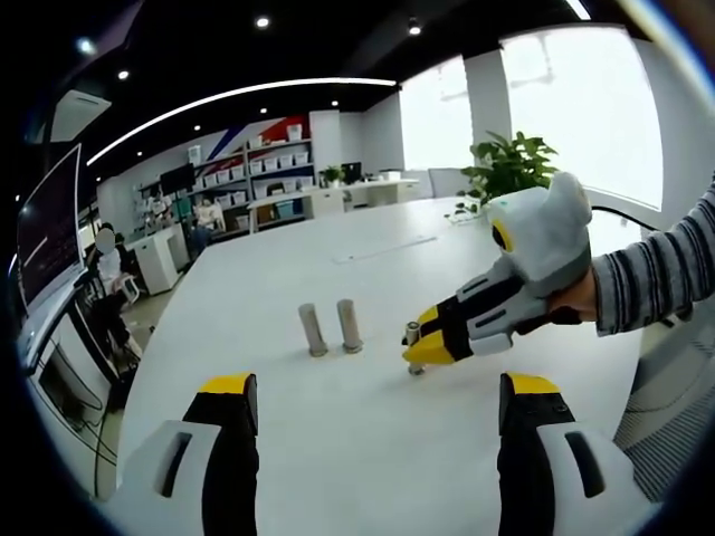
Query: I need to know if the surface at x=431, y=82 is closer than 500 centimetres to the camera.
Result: Yes.
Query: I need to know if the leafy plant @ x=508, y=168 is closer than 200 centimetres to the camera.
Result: Yes.
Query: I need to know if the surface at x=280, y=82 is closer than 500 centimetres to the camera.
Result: Yes.
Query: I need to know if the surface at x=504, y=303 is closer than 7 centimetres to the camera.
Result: No.
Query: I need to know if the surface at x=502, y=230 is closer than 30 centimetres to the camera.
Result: Yes.
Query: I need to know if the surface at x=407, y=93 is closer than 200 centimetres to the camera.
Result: No.
